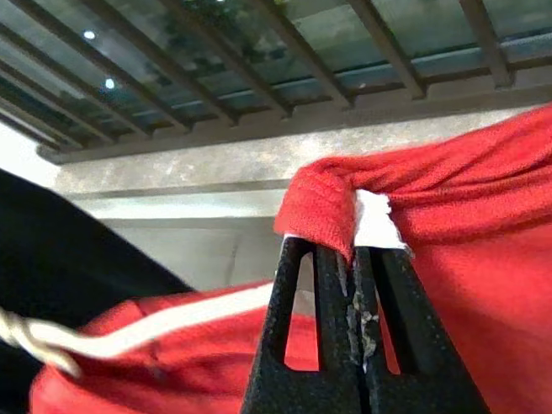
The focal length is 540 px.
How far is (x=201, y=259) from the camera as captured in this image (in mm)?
1461

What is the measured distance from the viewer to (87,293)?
593 millimetres

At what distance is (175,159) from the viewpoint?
1279 mm

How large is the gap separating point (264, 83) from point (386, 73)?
229mm

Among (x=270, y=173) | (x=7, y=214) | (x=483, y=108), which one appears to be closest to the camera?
(x=7, y=214)

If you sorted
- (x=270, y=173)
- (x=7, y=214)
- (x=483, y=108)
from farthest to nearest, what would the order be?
(x=270, y=173) → (x=483, y=108) → (x=7, y=214)

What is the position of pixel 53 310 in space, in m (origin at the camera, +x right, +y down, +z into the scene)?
(-0.232, 0.109, 0.566)

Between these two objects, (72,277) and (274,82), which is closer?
(72,277)

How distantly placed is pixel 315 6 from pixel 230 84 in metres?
0.30

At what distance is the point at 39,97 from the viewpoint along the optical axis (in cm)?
130.9

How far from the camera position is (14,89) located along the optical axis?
132.4 centimetres

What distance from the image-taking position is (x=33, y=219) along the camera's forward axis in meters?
0.56

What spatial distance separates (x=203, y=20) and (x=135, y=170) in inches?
23.78

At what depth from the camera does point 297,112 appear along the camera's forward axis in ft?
3.28

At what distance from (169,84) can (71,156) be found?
1.954ft

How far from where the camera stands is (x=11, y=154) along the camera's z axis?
4.955 ft

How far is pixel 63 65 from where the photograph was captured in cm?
114.4

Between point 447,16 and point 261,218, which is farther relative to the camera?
point 261,218

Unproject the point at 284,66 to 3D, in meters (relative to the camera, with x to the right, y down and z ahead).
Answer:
(0.015, -0.236, 0.916)

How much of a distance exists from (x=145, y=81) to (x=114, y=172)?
400 millimetres

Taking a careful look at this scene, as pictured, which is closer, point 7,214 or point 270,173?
point 7,214

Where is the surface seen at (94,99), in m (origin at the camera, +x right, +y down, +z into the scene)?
(-0.408, -0.241, 1.237)

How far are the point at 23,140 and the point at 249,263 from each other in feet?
2.42
